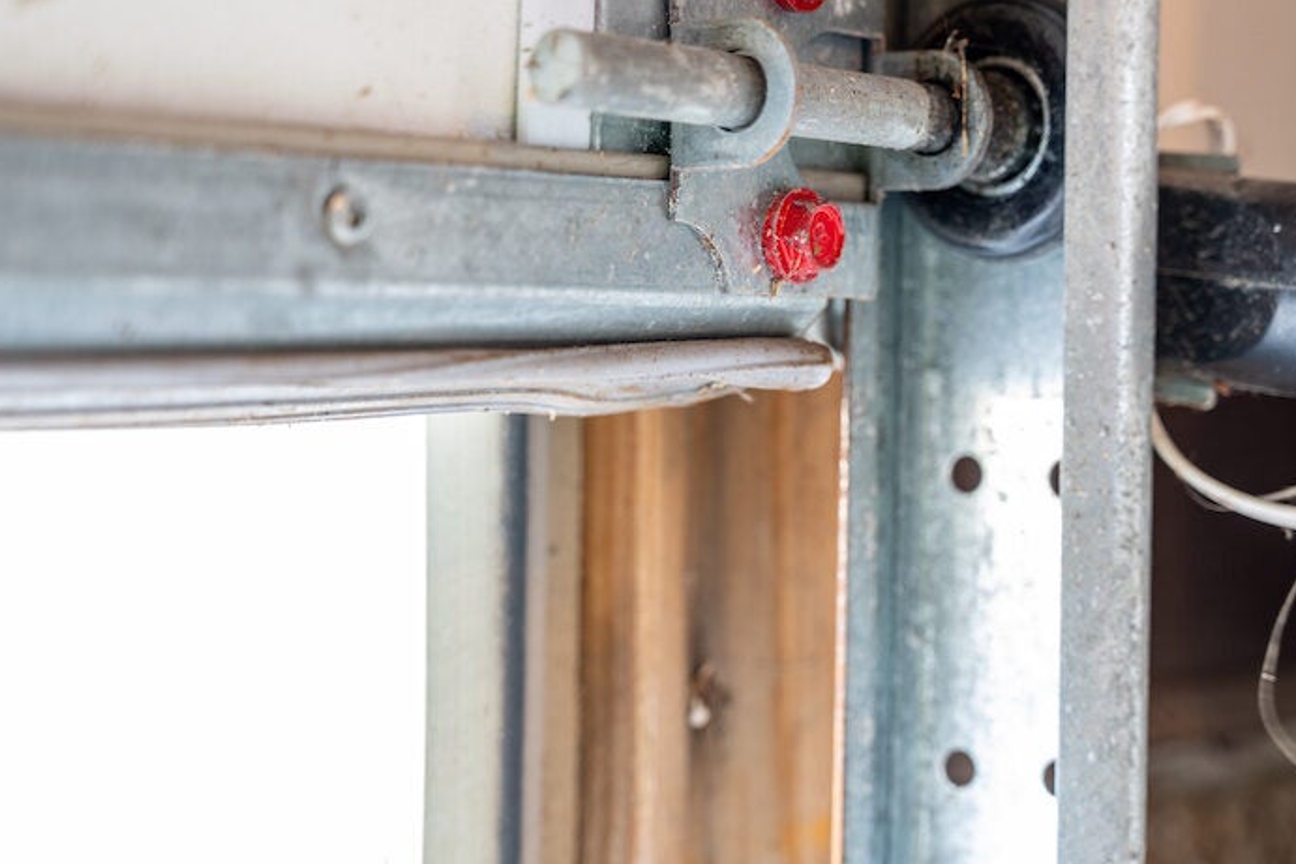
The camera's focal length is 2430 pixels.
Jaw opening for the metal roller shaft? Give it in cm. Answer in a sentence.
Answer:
Side to side, the width of the metal roller shaft is about 1.1 cm.
